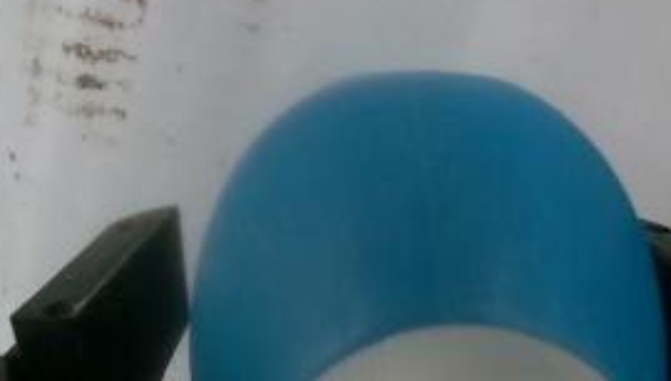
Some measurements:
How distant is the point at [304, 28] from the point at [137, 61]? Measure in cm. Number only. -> 6.4
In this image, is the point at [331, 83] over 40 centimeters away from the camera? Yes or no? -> No
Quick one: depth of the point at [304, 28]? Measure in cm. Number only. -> 20.3
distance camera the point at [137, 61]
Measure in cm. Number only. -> 20.6
